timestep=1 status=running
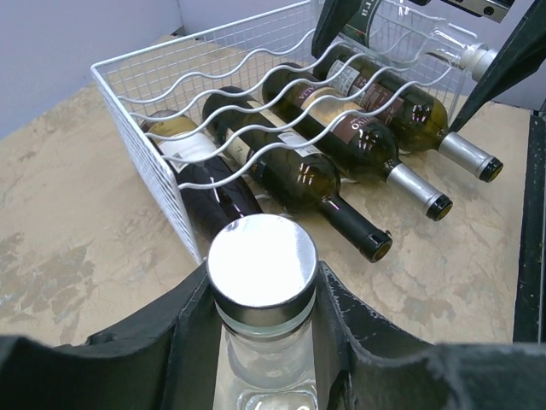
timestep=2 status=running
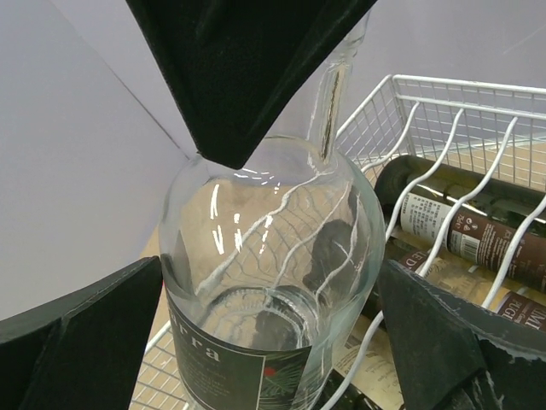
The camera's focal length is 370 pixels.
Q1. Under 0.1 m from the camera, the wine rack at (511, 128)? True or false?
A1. False

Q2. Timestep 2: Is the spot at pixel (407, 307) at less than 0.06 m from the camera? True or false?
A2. False

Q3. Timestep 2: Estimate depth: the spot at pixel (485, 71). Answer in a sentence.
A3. The photo places the spot at pixel (485, 71) at a depth of 0.398 m.

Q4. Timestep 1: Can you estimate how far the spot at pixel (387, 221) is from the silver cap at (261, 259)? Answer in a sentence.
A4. The straight-line distance between the silver cap at (261, 259) and the spot at pixel (387, 221) is 0.338 m.

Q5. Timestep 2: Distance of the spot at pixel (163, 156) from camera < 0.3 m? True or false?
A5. False

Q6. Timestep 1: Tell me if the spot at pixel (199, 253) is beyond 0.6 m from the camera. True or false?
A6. False

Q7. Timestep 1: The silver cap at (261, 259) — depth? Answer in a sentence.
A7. From where the picture was taken, the silver cap at (261, 259) is about 0.108 m away.

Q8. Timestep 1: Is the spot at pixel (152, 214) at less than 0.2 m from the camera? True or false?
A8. False

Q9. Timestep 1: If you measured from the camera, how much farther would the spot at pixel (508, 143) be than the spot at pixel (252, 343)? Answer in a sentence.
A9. Subtracting the depth of the spot at pixel (252, 343) from that of the spot at pixel (508, 143) gives 0.383 m.

